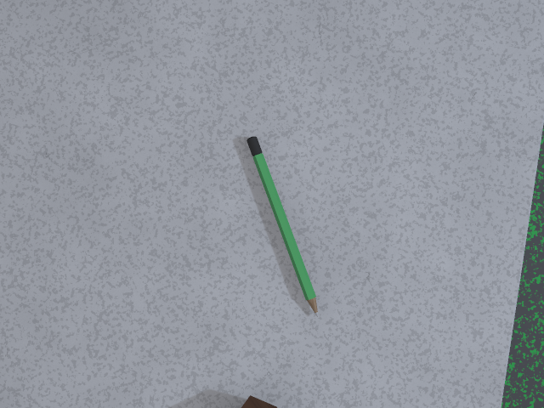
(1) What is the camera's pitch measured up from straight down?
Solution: 4 deg
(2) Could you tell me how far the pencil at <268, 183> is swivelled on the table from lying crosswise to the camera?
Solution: 70 deg
